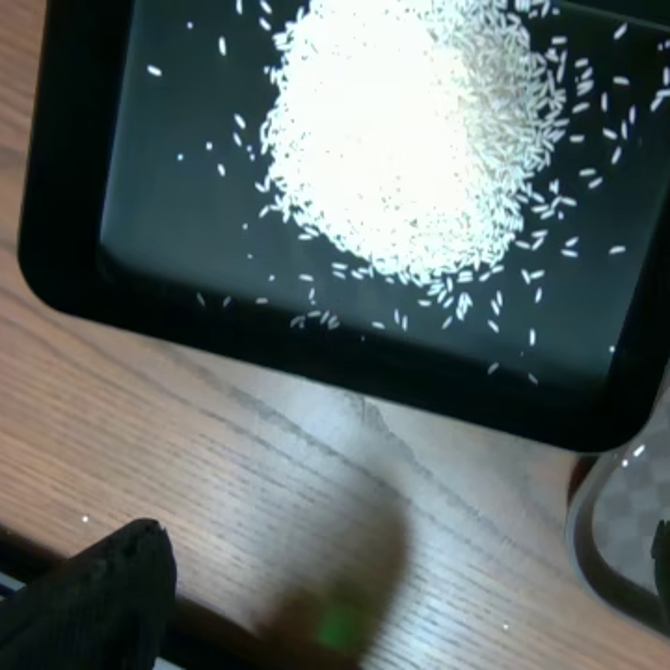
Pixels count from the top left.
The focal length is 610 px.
Operator: How far should you strafe to line up with the black tray at pixel [146, 259]? Report lengths in centimetres.
Robot: 12.5 to the left
Operator: Let me know the depth of the black tray at pixel [146, 259]. Report lengths in centimetres. Just the number.
Robot: 28.7
